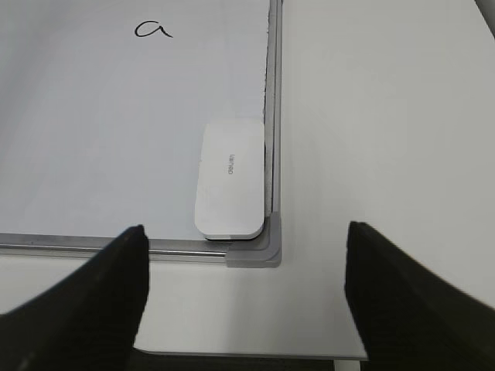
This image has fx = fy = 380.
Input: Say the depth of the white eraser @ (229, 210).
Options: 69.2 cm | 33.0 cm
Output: 33.0 cm
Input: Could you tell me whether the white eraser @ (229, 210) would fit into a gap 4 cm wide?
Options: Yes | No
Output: No
